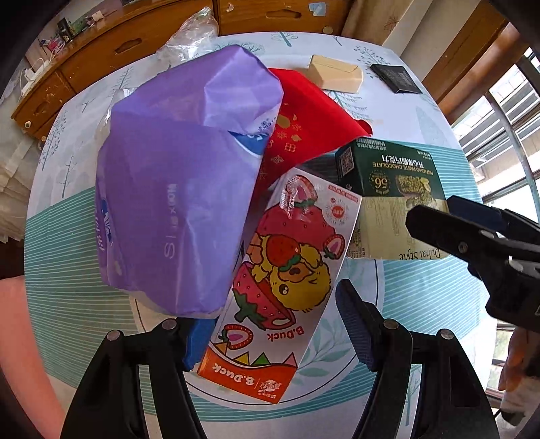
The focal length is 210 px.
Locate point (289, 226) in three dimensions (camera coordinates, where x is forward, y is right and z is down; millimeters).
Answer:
(112, 6, -3)

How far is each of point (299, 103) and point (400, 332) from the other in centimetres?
14.7

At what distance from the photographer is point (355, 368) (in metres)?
0.135

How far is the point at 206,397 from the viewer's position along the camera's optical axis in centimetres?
12.1

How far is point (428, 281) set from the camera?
0.504 feet

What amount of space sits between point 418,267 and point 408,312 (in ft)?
0.135

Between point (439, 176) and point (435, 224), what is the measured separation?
15.6 centimetres

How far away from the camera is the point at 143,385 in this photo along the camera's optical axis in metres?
0.117

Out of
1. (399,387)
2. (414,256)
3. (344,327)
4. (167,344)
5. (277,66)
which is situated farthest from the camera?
(277,66)

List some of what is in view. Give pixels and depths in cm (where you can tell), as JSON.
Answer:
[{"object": "purple plastic pack", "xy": [168, 202]}, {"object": "green box", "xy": [398, 188], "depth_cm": 13.0}, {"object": "red bag", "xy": [303, 117], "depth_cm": 12.3}]

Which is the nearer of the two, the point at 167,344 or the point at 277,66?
the point at 167,344

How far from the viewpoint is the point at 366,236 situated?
4.95 inches

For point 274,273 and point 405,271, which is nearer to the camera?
point 274,273

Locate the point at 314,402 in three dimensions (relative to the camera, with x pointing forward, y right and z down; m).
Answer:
(0.127, 0.031, 0.142)

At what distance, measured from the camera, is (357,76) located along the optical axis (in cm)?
17.1

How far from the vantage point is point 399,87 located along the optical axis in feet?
0.642

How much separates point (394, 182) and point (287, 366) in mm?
141

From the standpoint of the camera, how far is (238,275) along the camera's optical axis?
0.105 meters
